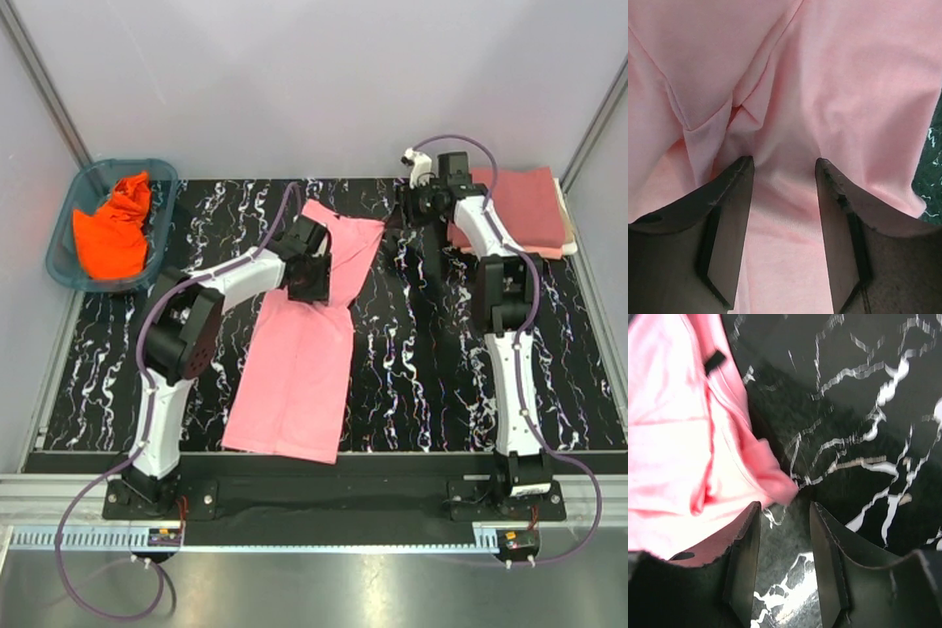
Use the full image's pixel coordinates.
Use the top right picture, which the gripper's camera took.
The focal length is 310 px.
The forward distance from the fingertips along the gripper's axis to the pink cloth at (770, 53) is 1.0 inches.
